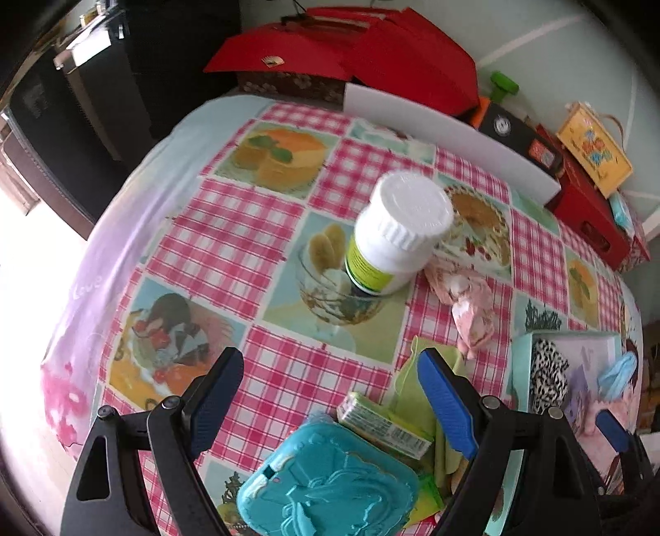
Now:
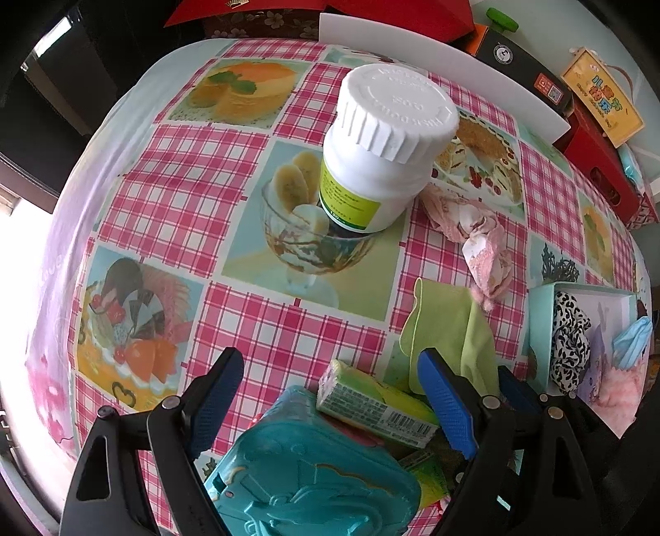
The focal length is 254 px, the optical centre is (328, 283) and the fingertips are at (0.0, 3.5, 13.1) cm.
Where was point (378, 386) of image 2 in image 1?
[385, 410]
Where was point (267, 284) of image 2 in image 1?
[299, 330]
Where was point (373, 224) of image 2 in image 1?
[387, 289]
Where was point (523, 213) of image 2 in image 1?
[510, 274]
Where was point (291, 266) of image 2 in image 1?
[320, 317]
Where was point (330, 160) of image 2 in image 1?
[359, 241]
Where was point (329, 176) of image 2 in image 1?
[357, 252]
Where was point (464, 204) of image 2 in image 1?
[455, 275]
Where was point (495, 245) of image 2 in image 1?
[476, 307]
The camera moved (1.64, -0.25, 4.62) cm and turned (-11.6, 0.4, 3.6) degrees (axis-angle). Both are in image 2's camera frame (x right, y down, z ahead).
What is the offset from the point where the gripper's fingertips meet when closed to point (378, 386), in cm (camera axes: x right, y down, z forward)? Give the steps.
Match in image 1: (385, 410)
Lens distortion: too large to triangulate
Depth by eye: about 12.2 cm
Right of the camera: about 2.6 cm
Down from the camera: about 5.3 cm
From the fingertips = (right, down, depth) - fingertips = (2.6, 5.3, 12.2) - (0.0, 3.5, 13.1) = (2.6, 1.8, -0.9) cm
Would the fingertips close on that exact spot? maybe
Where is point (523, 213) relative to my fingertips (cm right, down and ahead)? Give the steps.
Match in image 1: (510, 274)
Lens distortion: too large to triangulate
Depth by eye: about 18.5 cm
Right of the camera: about 18.8 cm
Down from the camera: about -6.8 cm
From the fingertips = (right, down, depth) - fingertips = (18.8, -6.8, 18.5) - (0.0, 3.5, 13.1) = (18.8, -10.3, 5.4) cm
Would the fingertips close on that exact spot? no
